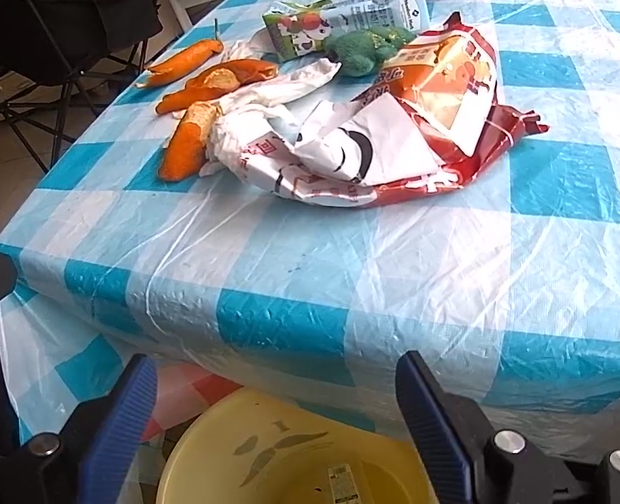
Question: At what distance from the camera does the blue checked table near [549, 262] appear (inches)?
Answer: 5.5 inches.

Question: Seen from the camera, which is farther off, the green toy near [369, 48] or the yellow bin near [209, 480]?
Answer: The yellow bin.

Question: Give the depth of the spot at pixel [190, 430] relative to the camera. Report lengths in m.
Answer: 0.311 metres.

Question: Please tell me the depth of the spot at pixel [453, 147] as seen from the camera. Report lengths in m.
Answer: 0.160 metres.

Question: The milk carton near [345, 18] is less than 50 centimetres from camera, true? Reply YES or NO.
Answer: YES.

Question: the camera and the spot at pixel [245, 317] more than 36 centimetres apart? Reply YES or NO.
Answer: NO.

